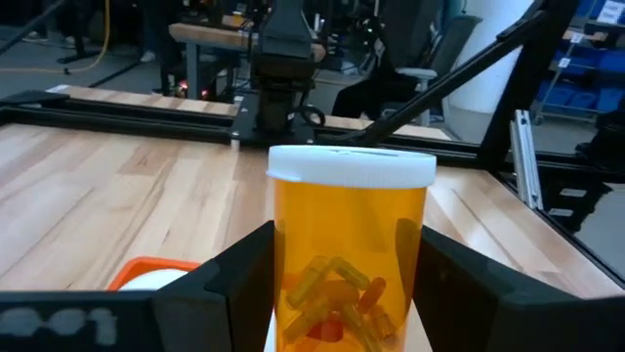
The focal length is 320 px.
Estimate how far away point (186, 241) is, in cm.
28.8
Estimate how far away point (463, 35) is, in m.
1.619
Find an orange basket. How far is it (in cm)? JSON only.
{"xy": [144, 264], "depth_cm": 18.5}
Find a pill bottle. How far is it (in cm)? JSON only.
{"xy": [350, 191], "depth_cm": 7.1}
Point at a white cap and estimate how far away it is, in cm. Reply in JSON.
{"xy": [344, 166], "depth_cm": 6.8}
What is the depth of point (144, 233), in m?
0.287
